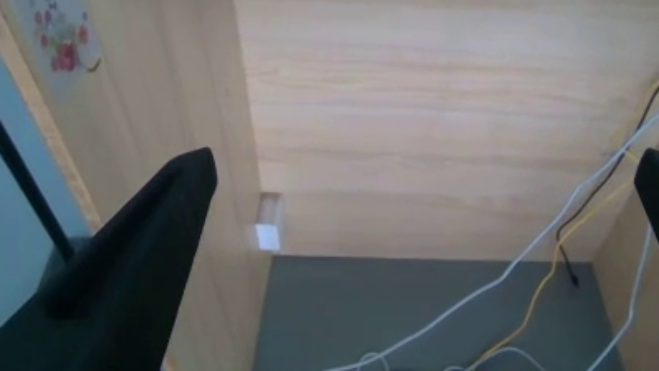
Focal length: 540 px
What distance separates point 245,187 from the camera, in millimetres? 935 mm
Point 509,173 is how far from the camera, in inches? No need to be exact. 40 in
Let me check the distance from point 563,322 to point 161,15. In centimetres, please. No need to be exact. 94 cm
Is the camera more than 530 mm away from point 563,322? Yes
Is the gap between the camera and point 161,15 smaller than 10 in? No
